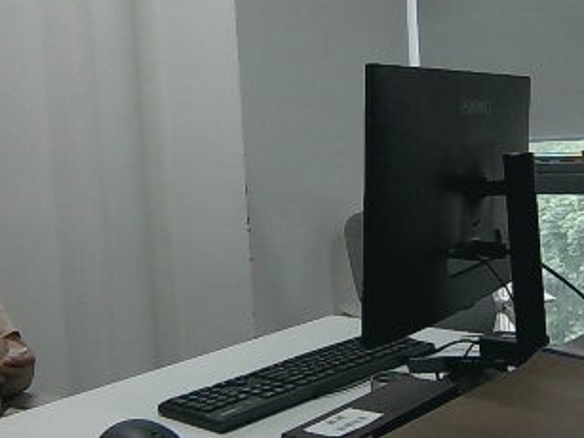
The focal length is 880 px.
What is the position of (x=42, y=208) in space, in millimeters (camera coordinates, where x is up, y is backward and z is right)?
(33, -2677, -721)

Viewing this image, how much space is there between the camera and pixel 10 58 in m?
2.59

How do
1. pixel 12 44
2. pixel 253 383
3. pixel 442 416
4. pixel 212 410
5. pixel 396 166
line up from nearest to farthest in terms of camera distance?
1. pixel 442 416
2. pixel 396 166
3. pixel 212 410
4. pixel 253 383
5. pixel 12 44

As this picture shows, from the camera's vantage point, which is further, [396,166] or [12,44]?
[12,44]

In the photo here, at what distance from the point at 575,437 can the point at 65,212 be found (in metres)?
2.17

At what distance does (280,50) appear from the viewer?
2.44 meters

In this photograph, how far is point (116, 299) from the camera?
2.58 m

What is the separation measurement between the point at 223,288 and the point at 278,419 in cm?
127.9

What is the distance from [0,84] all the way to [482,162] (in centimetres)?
177.8

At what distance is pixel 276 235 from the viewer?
245.4cm

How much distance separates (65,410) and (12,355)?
28.2cm

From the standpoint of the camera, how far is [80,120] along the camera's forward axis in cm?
262.4

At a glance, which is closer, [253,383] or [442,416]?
[442,416]

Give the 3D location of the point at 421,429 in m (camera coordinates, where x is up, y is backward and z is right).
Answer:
(-0.192, -0.808, 0.118)

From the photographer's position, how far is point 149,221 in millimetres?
2597

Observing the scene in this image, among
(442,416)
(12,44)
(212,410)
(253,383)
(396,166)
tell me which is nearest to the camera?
(442,416)

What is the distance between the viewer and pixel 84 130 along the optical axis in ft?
8.58

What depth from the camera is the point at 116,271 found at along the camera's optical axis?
2.56m

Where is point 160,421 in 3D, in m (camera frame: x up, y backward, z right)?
(-0.268, -1.215, -0.172)

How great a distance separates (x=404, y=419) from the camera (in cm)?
97.1

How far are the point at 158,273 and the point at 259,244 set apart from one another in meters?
0.36

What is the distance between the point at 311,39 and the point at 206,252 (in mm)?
676
